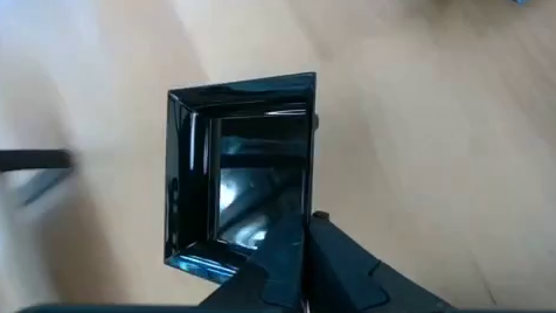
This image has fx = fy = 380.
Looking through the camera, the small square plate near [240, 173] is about 5.1 inches away.
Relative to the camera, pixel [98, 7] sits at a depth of 7.6 inches.
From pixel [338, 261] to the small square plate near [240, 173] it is 2.5 inches.
